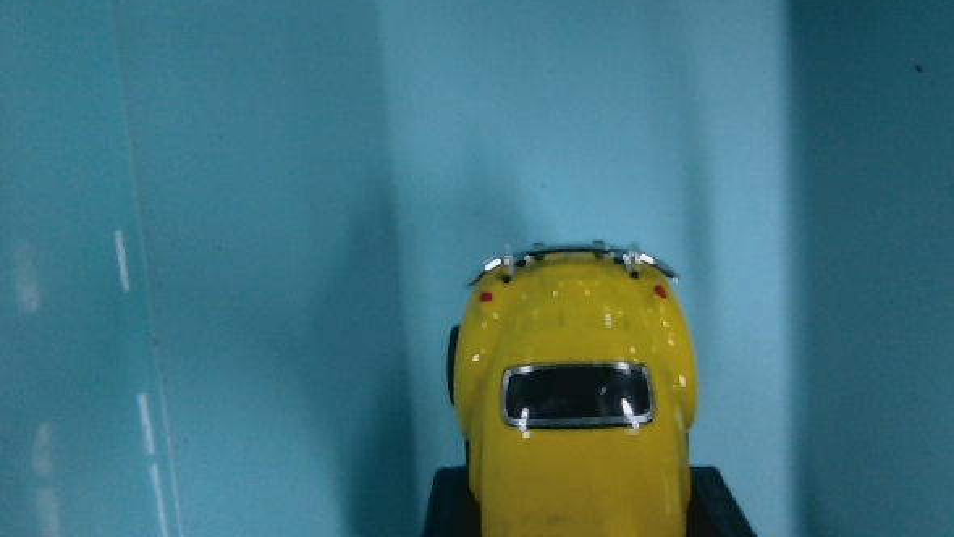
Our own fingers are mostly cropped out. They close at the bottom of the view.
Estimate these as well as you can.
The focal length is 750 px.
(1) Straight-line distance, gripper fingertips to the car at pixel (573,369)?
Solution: It's 4.7 centimeters.
